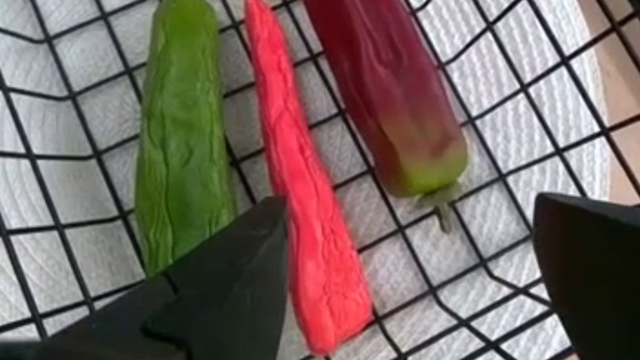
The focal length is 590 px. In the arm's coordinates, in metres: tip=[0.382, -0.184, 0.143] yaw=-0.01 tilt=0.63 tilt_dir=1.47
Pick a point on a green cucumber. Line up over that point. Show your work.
Green cucumber: pixel (186, 206)
Spot straight below the gripper: (365, 252)
Gap right in the image ~ -0.067 m
Gap up in the image ~ 0.014 m
Image right, in the arm's axes = (cos(yaw), sin(yaw)) = (cos(-0.01), sin(-0.01)) = (1.000, -0.010)
Image up, in the arm's axes = (-sin(yaw), cos(yaw)) = (0.010, 1.000)
Move = gap right * image right + gap up * image up = -0.067 * (1.000, -0.010) + 0.014 * (0.010, 1.000) = (-0.067, 0.015) m
New position = tip + move = (0.382, -0.184) + (-0.067, 0.015) = (0.315, -0.169) m
Length of the move = sqrt((-0.067)**2 + 0.015**2) = 0.069 m
Lined up before moving (within 0.02 m)? 0.069 >= 0.02, so no
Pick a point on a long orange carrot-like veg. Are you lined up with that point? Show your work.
Long orange carrot-like veg: pixel (326, 277)
Spot straight below the gripper: (365, 252)
Gap right in the image ~ -0.017 m
Gap up in the image ~ -0.010 m
Image right, in the arm's axes = (cos(yaw), sin(yaw)) = (cos(-0.01), sin(-0.01)) = (1.000, -0.010)
Image up, in the arm's axes = (-sin(yaw), cos(yaw)) = (0.010, 1.000)
Move = gap right * image right + gap up * image up = -0.017 * (1.000, -0.010) + (-0.010) * (0.010, 1.000) = (-0.017, -0.010) m
New position = tip + move = (0.382, -0.184) + (-0.017, -0.010) = (0.365, -0.194) m
Length of the move = sqrt((-0.017)**2 + (-0.010)**2) = 0.01972 m
Lined up (within 0.02 m)? 0.01972 < 0.02, so yes
